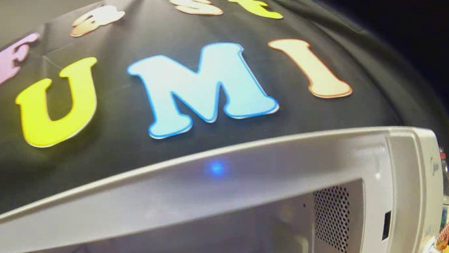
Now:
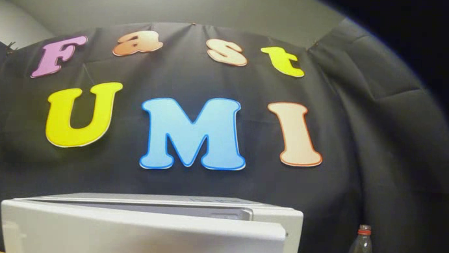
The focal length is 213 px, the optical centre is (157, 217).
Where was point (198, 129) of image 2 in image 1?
[206, 78]
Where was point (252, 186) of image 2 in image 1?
[295, 128]
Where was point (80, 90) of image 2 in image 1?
[48, 80]
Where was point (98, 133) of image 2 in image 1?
[86, 115]
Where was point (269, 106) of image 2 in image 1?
[270, 44]
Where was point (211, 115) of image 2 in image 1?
[214, 61]
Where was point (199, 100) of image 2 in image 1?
[192, 49]
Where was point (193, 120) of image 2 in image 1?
[195, 70]
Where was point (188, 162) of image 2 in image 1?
[209, 117]
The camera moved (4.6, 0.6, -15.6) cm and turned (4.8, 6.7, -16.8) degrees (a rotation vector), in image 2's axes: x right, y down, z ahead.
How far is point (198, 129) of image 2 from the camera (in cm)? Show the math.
Same point in image 1: (206, 78)
Lens distortion: too large to triangulate
Depth ≈ 62.1 cm
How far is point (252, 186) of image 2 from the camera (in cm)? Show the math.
Same point in image 1: (295, 128)
Lens distortion: too large to triangulate
Depth ≈ 60.0 cm
